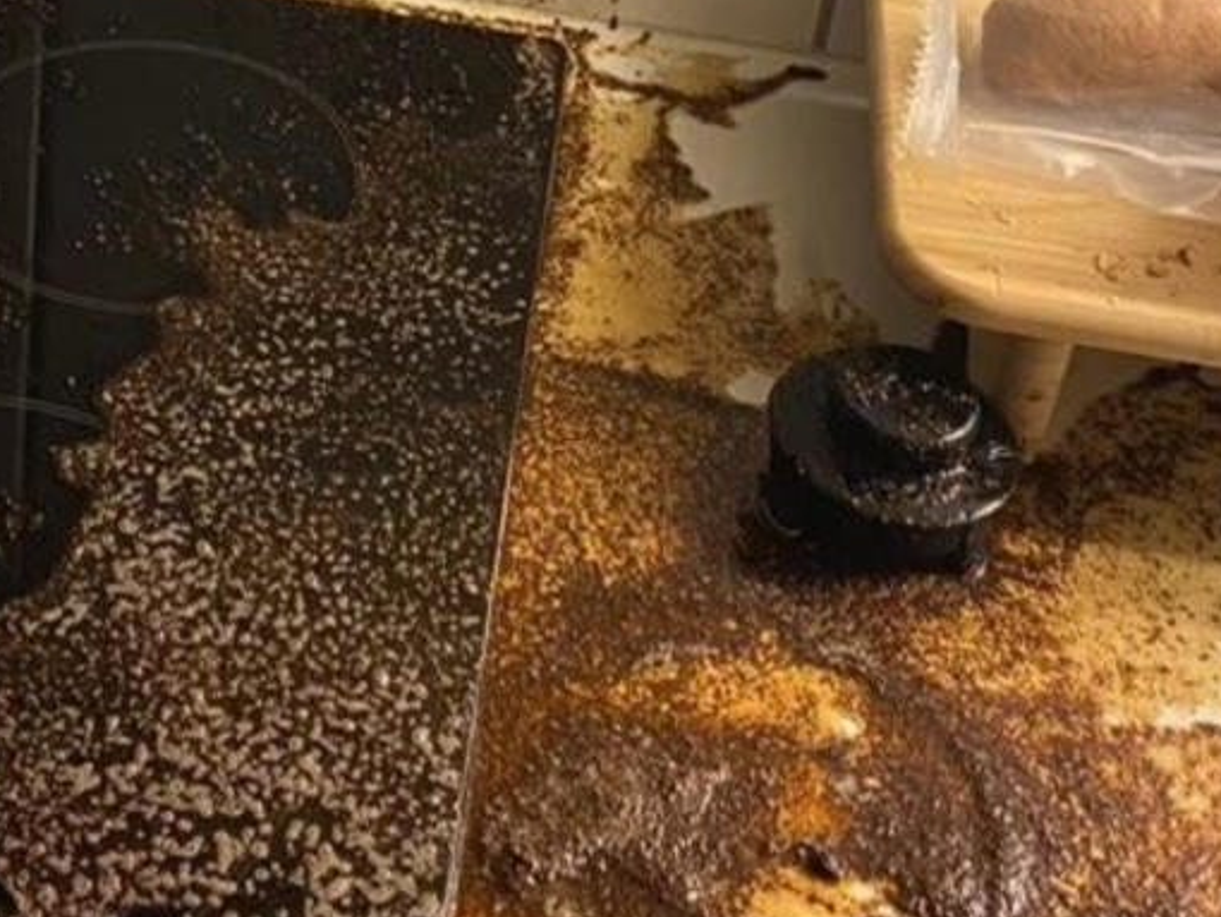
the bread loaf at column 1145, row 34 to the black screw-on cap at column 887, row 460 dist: 6.9 inches
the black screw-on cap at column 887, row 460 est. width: 2.7 inches
